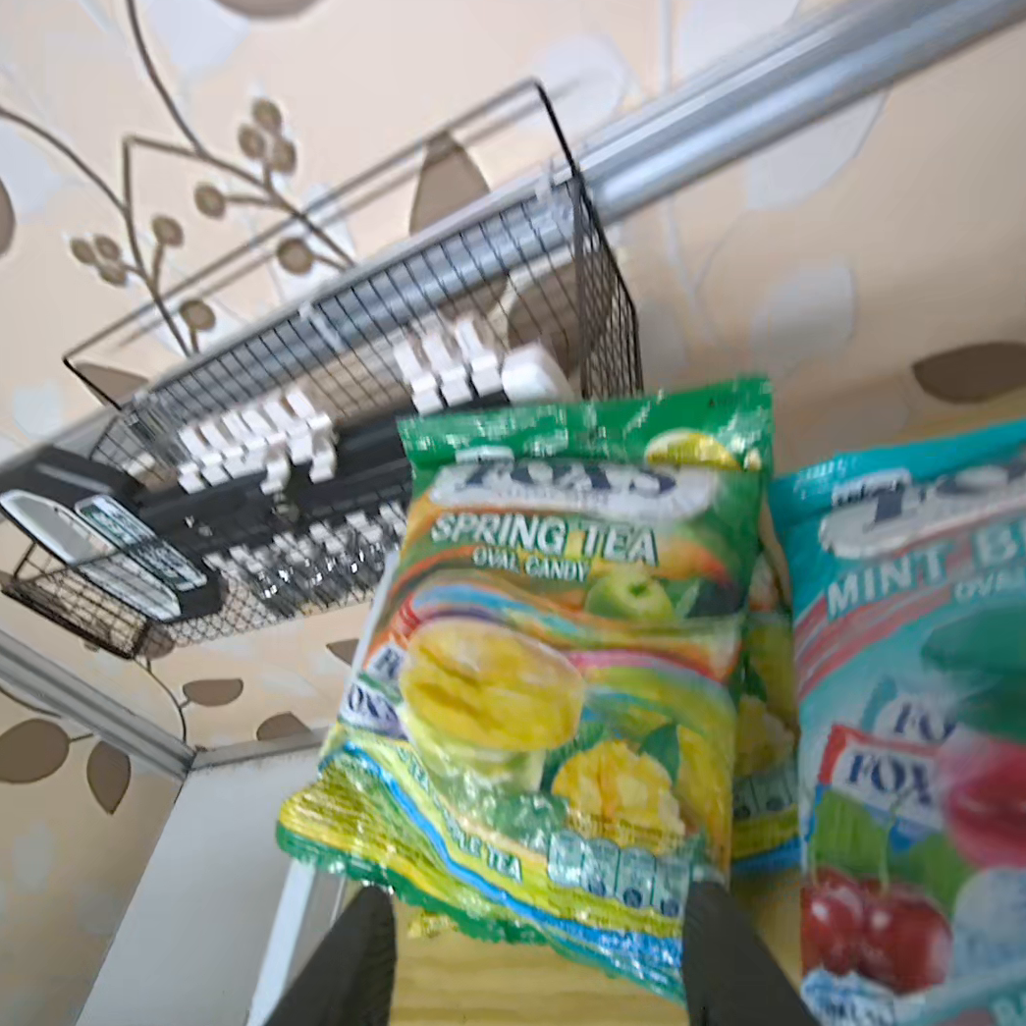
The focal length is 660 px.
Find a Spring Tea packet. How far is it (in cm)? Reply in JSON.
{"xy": [532, 744], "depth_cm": 16.7}
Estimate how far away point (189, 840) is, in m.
0.82
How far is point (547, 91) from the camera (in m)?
0.34
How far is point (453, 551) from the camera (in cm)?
20.2
